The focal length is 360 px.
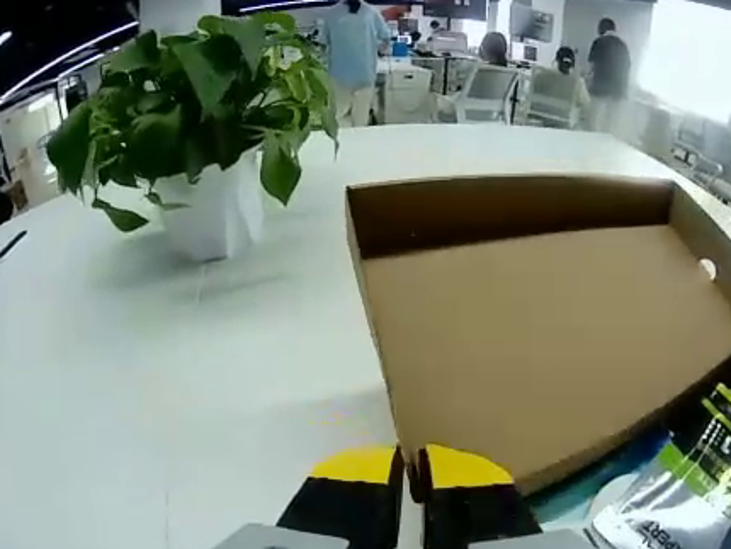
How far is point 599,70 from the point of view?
2355mm

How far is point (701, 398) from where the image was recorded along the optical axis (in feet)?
0.524

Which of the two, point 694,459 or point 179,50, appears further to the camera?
point 179,50

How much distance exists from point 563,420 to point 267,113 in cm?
38.9

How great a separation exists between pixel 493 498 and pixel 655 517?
0.519 ft

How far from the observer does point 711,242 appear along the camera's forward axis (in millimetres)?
188

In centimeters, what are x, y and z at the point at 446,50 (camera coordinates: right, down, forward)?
(64.7, -199.0, 265.9)

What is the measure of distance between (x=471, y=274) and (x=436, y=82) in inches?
131.82

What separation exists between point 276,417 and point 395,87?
9.579 feet

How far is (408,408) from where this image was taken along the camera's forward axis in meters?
0.148

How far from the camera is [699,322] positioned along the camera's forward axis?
16.5 centimetres

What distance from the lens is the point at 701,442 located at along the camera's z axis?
13.6 centimetres

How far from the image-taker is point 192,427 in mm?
247

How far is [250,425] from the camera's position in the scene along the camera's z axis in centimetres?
24.9

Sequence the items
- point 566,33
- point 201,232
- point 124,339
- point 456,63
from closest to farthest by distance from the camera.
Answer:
point 124,339, point 201,232, point 456,63, point 566,33

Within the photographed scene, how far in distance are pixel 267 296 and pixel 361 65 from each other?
244.3 centimetres

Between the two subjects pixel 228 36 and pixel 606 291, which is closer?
pixel 606 291

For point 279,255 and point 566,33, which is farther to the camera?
point 566,33

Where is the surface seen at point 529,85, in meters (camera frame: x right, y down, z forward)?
(1.423, -1.729, 2.665)

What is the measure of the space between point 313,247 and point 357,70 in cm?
235.0

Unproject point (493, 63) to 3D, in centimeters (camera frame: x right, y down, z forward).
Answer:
(81.2, -142.7, 199.0)

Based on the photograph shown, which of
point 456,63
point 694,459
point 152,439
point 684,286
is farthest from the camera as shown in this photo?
point 456,63

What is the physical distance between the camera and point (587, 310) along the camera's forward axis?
6.92 inches
